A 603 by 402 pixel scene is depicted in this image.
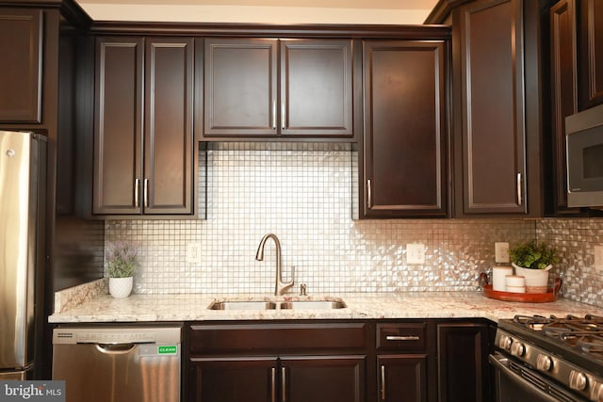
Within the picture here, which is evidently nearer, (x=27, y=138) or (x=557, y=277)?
(x=27, y=138)

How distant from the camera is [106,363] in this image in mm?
1991

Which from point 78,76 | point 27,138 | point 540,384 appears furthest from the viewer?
point 78,76

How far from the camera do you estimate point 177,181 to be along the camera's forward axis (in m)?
2.35

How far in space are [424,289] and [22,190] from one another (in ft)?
7.37

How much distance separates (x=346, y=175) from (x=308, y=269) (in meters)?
0.64

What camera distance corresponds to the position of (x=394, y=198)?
93.7 inches

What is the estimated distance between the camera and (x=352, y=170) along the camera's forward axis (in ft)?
8.82

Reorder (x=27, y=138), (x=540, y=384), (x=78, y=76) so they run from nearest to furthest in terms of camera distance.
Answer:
1. (x=540, y=384)
2. (x=27, y=138)
3. (x=78, y=76)

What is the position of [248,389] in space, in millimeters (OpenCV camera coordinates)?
(-253, 897, 2043)

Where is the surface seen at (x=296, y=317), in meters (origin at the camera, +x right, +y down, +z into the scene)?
(-0.02, 0.56, 2.06)

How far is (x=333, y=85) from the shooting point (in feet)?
7.90

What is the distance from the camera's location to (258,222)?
2676mm

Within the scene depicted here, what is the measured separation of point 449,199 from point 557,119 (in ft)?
2.12

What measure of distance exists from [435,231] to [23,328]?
7.44 ft

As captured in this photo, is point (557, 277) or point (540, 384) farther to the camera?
point (557, 277)

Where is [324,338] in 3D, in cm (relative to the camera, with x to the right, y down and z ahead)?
(11, 66, 207)

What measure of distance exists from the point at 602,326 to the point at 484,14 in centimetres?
162

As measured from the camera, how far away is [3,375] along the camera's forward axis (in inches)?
73.8

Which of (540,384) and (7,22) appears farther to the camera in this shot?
(7,22)

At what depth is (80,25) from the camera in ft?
7.56

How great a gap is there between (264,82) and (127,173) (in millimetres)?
900

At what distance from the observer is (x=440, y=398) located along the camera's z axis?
2061 millimetres
